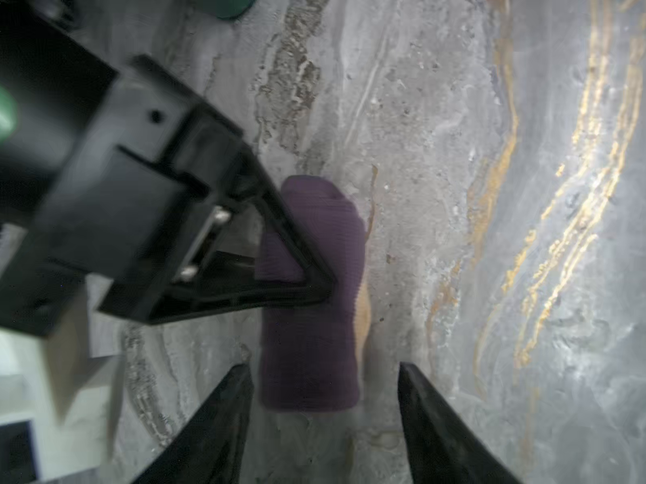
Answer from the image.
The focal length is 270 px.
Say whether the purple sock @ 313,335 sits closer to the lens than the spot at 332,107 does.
yes
